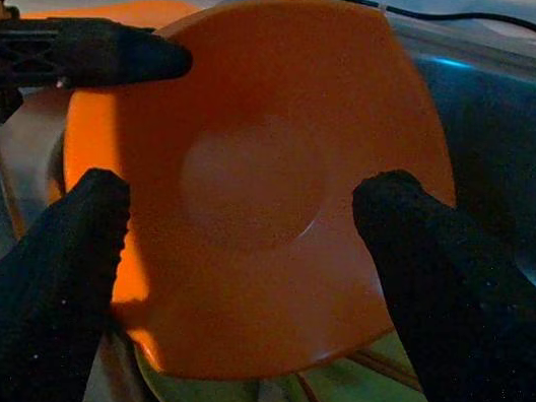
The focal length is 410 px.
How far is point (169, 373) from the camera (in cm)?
16.9
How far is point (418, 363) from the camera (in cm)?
7.6
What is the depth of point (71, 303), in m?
0.068
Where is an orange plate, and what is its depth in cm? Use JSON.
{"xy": [247, 274], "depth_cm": 20.9}
